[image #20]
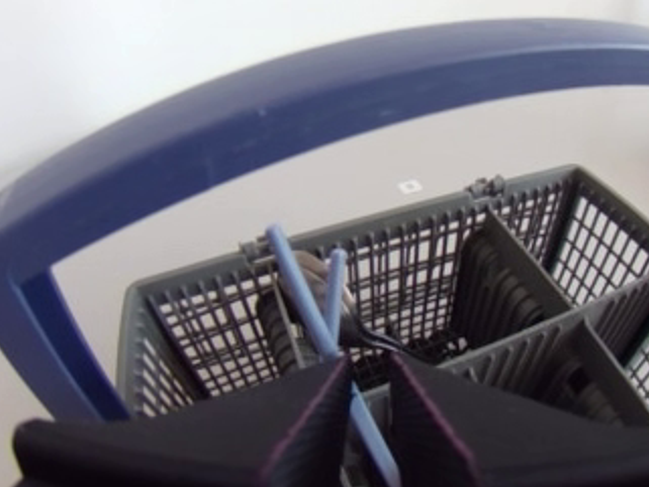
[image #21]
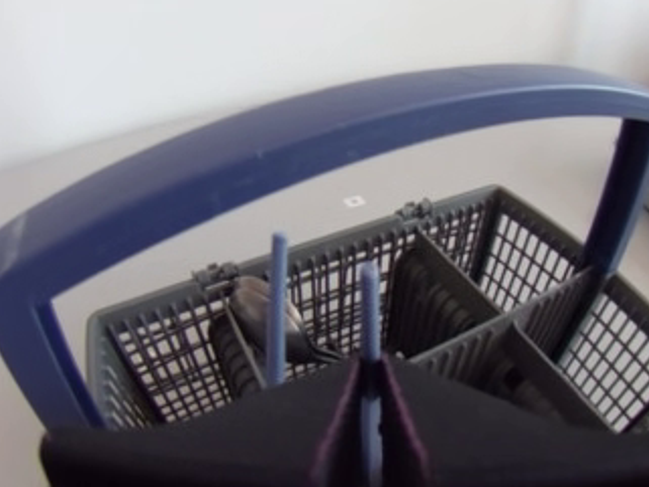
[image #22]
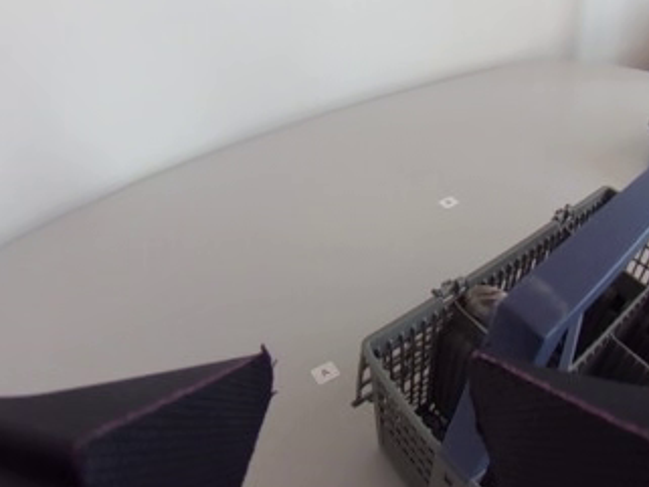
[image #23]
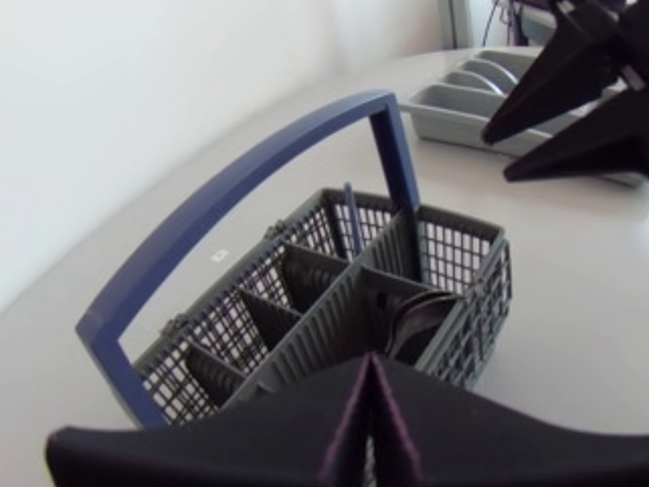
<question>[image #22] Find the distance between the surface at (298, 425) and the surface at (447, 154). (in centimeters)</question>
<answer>37.6 cm</answer>
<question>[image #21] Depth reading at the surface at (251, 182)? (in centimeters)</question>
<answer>7.3 cm</answer>
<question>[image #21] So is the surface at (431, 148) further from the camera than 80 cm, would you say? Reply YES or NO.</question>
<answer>NO</answer>
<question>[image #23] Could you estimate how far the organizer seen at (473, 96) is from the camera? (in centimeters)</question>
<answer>60.3 cm</answer>
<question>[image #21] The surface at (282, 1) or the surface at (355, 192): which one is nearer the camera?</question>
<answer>The surface at (355, 192)</answer>
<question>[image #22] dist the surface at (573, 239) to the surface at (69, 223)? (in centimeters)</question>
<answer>56.4 cm</answer>
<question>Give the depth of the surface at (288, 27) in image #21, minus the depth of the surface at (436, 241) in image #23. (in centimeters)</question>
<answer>25.9 cm</answer>
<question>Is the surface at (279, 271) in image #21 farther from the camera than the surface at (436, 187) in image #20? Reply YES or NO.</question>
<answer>NO</answer>
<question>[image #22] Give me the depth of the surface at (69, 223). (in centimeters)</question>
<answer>52.0 cm</answer>
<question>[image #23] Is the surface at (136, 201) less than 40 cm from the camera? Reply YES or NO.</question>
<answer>NO</answer>
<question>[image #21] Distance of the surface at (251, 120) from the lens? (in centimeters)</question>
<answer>8.0 cm</answer>
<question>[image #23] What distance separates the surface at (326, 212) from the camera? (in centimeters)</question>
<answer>35.8 cm</answer>
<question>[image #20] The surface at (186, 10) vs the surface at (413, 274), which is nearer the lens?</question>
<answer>The surface at (413, 274)</answer>
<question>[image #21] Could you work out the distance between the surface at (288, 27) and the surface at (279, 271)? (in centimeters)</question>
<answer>55.2 cm</answer>
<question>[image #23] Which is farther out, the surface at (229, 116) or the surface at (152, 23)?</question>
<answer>The surface at (229, 116)</answer>
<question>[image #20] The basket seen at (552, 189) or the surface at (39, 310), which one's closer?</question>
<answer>The surface at (39, 310)</answer>
